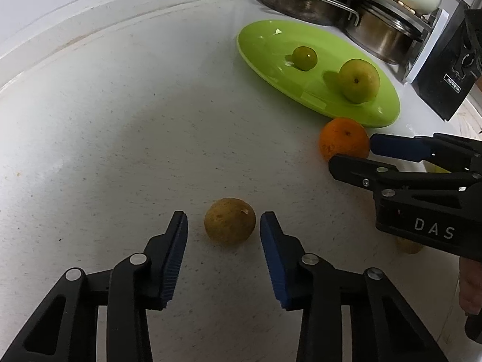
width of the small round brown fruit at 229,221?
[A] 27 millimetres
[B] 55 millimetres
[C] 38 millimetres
[A] 27 millimetres
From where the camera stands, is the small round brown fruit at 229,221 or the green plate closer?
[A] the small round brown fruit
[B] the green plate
[A] the small round brown fruit
